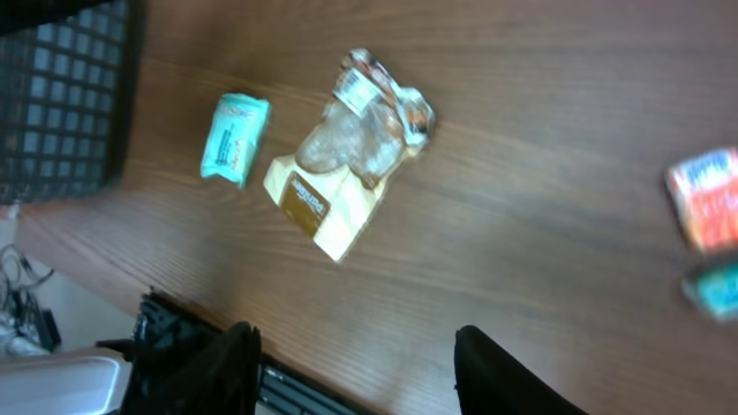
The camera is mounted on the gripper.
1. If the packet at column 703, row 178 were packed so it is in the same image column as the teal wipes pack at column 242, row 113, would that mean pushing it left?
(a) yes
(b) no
(a) yes
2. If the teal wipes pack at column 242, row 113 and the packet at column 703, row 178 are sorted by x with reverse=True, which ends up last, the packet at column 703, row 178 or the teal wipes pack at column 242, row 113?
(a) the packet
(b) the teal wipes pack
(b) the teal wipes pack
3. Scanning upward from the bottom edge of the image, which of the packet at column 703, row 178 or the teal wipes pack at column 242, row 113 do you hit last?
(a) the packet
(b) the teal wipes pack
(b) the teal wipes pack
